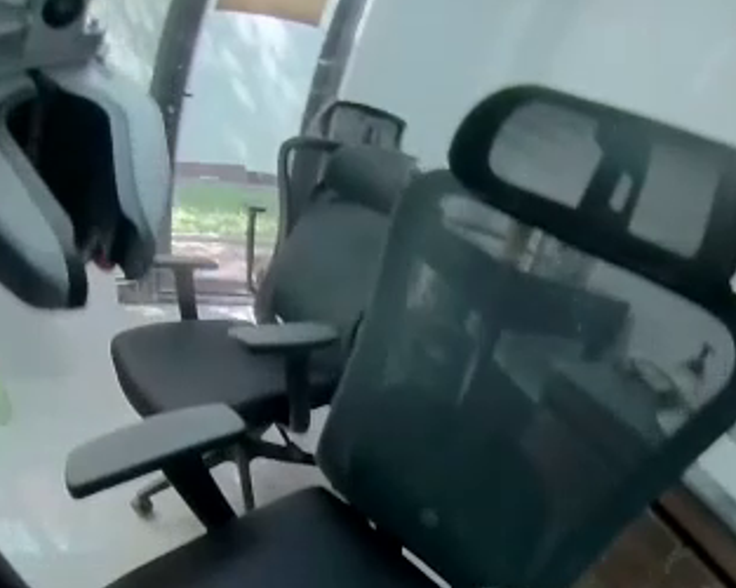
I want to know how far the spot at column 318, row 191 is from the camera.
A: 0.75 metres
B: 2.40 metres
C: 1.34 metres
D: 0.42 metres
Answer:
C
How far is the spot at column 346, row 495 from where the picture was taken?
A: 0.56 metres
B: 0.81 metres
Answer:
A
How much distance separates the camera from the spot at column 337, row 184?
A: 1.26 metres
B: 0.80 metres
C: 3.19 metres
D: 2.01 metres
Answer:
A
how far between the spot at column 318, row 191 and the spot at column 346, row 495
A: 2.34 metres
B: 1.05 metres
C: 0.70 metres
D: 1.57 metres
Answer:
B
Which is the more faraway one, the spot at column 320, row 304 or the spot at column 455, row 410?
A: the spot at column 320, row 304
B: the spot at column 455, row 410
Answer:
A
Could you estimate how far the spot at column 581, row 438 is from the camera?
A: 0.56 metres
B: 0.19 metres
C: 0.11 metres
D: 0.32 metres
Answer:
D
Using depth, how far is the spot at column 633, row 455 from the spot at column 337, row 184?
A: 10.63 metres
B: 2.46 metres
C: 1.18 metres
D: 5.11 metres
Answer:
C
